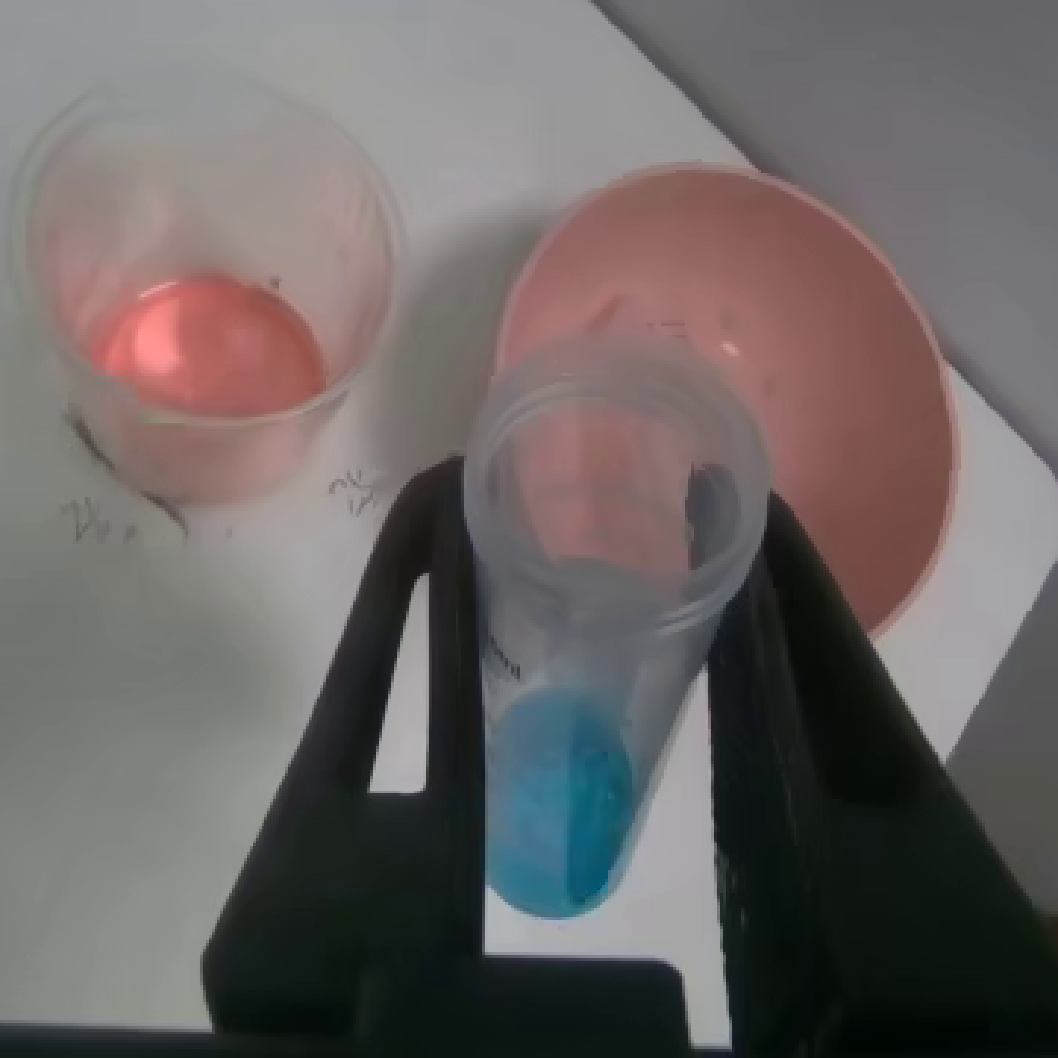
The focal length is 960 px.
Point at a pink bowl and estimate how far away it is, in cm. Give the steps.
Position in the image: (700, 254)
Opposite edges: (564, 219), (953, 493)
Size in pixels = √((953 - 564)² + (493 - 219)²) = 476 px
Real size ≈ 14.5 cm
Depth = focal length · real size / size in pixels = 960 · 14.5 / 476 = 29.2 cm
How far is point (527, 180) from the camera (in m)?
0.344
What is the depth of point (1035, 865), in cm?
72.0
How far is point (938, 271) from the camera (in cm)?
36.4
